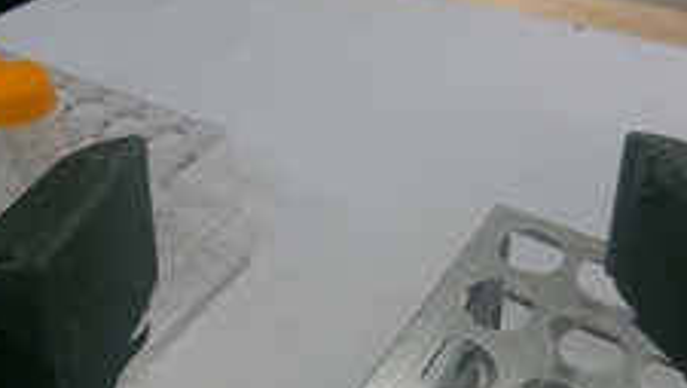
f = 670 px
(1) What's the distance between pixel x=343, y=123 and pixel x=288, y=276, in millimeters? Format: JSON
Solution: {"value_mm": 118}
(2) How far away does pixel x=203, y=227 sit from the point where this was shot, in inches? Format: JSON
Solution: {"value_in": 10.9}
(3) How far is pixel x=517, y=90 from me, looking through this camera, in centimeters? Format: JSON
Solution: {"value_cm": 39.4}
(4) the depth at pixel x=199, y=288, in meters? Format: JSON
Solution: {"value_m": 0.278}
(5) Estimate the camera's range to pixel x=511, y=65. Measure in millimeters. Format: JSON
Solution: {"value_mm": 415}
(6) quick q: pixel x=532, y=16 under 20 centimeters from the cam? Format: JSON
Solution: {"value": false}
